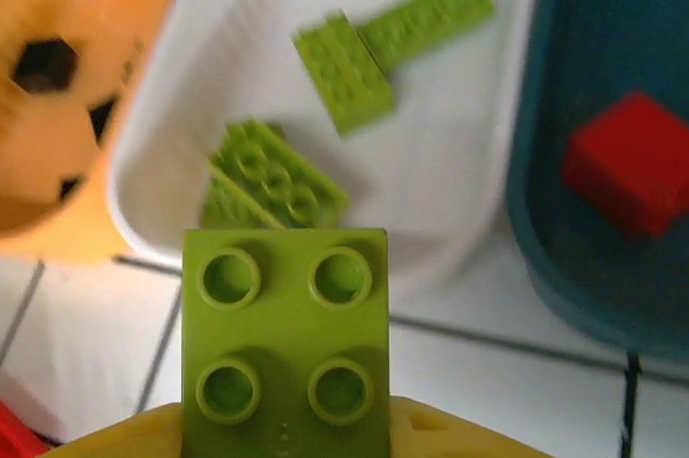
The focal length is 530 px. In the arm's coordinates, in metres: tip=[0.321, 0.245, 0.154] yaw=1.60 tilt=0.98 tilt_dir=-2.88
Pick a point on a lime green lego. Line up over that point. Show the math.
Lime green lego: pixel (288, 394)
Going straight down, the gripper lands at: (283, 431)
Offset right in the picture ≈ 0.008 m
Offset up in the picture ≈ 0.003 m
Picture right, in the arm's axes = (cos(yaw), sin(yaw)) = (cos(1.60), sin(1.60)) = (-0.029, 1.000)
Picture up, in the arm's axes = (-sin(yaw), cos(yaw)) = (-1.000, -0.029)
Move = offset right * picture right + offset up * picture up = 0.008 * (-0.029, 1.000) + 0.003 * (-1.000, -0.029) = (-0.003, 0.008) m
Goal = tip + move = (0.321, 0.245) + (-0.003, 0.008) = (0.318, 0.253) m
Length of the move = sqrt((-0.003)^2 + 0.008^2) = 0.009 m
Lined up before moving (within 0.02 m)? 0.009 < 0.02, so yes
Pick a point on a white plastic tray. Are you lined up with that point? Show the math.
White plastic tray: pixel (421, 172)
Going straight down, the gripper lands at: (283, 431)
Offset right in the picture ≈ 0.030 m
Offset up in the picture ≈ 0.132 m
Picture right, in the arm's axes = (cos(yaw), sin(yaw)) = (cos(1.60), sin(1.60)) = (-0.029, 1.000)
Picture up, in the arm's axes = (-sin(yaw), cos(yaw)) = (-1.000, -0.029)
Move = offset right * picture right + offset up * picture up = 0.030 * (-0.029, 1.000) + 0.132 * (-1.000, -0.029) = (-0.133, 0.026) m
Goal = tip + move = (0.321, 0.245) + (-0.133, 0.026) = (0.188, 0.271) m
Length of the move = sqrt((-0.133)^2 + 0.026^2) = 0.136 m
Lined up (within 0.02 m)? 0.136 >= 0.02, so no
